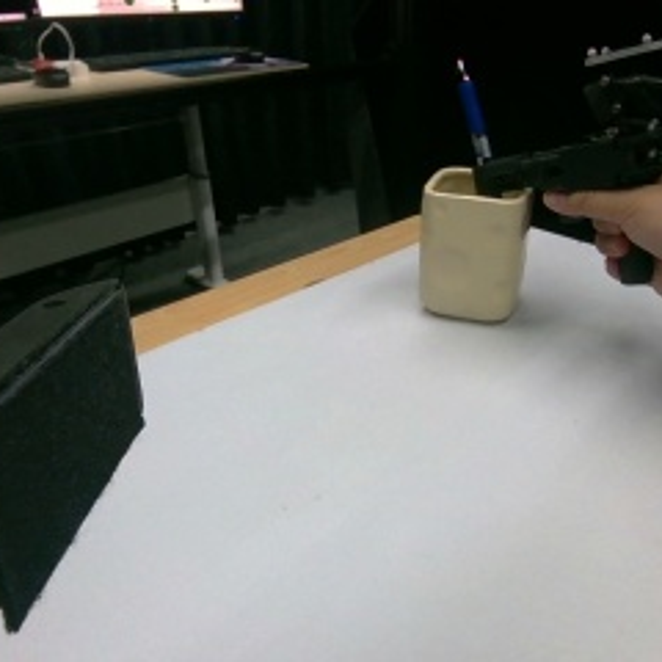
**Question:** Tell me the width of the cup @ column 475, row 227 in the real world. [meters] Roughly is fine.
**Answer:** 0.08 meters

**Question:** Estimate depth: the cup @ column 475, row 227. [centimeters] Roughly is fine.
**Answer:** 46 centimeters

